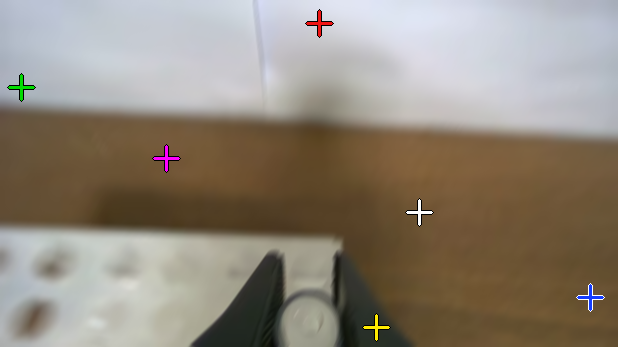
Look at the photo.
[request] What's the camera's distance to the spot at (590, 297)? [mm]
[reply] 243 mm
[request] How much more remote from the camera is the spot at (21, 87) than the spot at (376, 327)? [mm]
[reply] 215 mm
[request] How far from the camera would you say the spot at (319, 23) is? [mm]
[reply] 213 mm
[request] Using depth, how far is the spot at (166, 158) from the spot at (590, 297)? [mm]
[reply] 367 mm
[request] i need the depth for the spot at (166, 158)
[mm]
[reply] 285 mm
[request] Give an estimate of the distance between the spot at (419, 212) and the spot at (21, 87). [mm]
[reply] 369 mm
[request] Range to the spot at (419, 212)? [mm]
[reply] 271 mm
